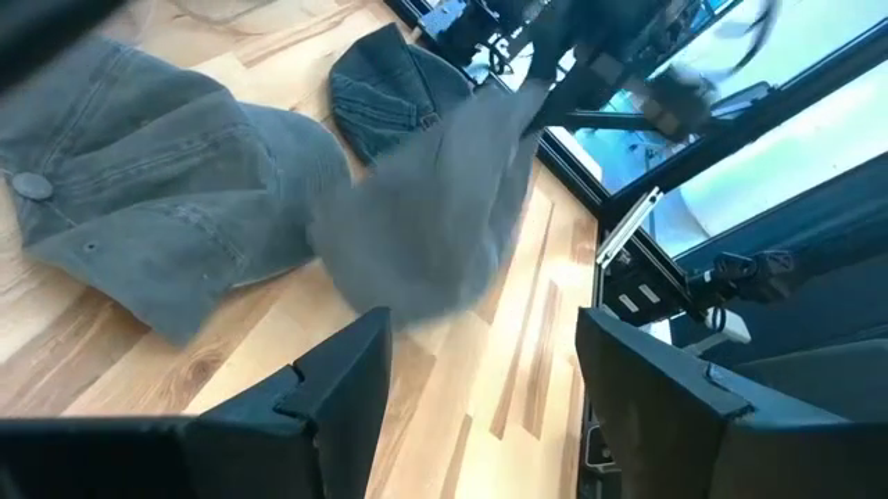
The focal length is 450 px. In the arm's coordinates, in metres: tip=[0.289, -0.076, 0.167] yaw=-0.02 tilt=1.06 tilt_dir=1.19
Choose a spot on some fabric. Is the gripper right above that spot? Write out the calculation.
Fabric: at (411, 230)
Going straight down, the gripper lands at: (262, 471)
Gap right in the image ~ 0.045 m
Gap up in the image ~ 0.143 m
Image right, in the arm's axes = (cos(yaw), sin(yaw)) = (cos(-0.02), sin(-0.02)) = (1.000, -0.020)
Image up, in the arm's axes = (-sin(yaw), cos(yaw)) = (0.020, 1.000)
Move = gap right * image right + gap up * image up = 0.045 * (1.000, -0.020) + 0.143 * (0.020, 1.000) = (0.048, 0.142) m
New position = tip + move = (0.289, -0.076) + (0.048, 0.142) = (0.337, 0.066) m
Distance to move = sqrt(0.048**2 + 0.142**2) = 0.150 m
Lined up (within 0.02 m)? 0.150 >= 0.02, so no
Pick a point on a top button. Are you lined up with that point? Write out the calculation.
Top button: at (32, 186)
Going straight down, the gripper lands at: (262, 471)
Gap right in the image ~ -0.166 m
Gap up in the image ~ 0.130 m
Image right, in the arm's axes = (cos(yaw), sin(yaw)) = (cos(-0.02), sin(-0.02)) = (1.000, -0.020)
Image up, in the arm's axes = (-sin(yaw), cos(yaw)) = (0.020, 1.000)
Move = gap right * image right + gap up * image up = -0.166 * (1.000, -0.020) + 0.130 * (0.020, 1.000) = (-0.163, 0.133) m
New position = tip + move = (0.289, -0.076) + (-0.163, 0.133) = (0.126, 0.057) m
Distance to move = sqrt((-0.163)**2 + 0.133**2) = 0.210 m
Lined up (within 0.02 m)? 0.210 >= 0.02, so no
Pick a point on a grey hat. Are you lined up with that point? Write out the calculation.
Grey hat: at (168, 178)
Going straight down, the gripper lands at: (262, 471)
Gap right in the image ~ -0.104 m
Gap up in the image ~ 0.150 m
Image right, in the arm's axes = (cos(yaw), sin(yaw)) = (cos(-0.02), sin(-0.02)) = (1.000, -0.020)
Image up, in the arm's axes = (-sin(yaw), cos(yaw)) = (0.020, 1.000)
Move = gap right * image right + gap up * image up = -0.104 * (1.000, -0.020) + 0.150 * (0.020, 1.000) = (-0.101, 0.152) m
New position = tip + move = (0.289, -0.076) + (-0.101, 0.152) = (0.188, 0.076) m
Distance to move = sqrt((-0.101)**2 + 0.152**2) = 0.182 m
Lined up (within 0.02 m)? 0.182 >= 0.02, so no
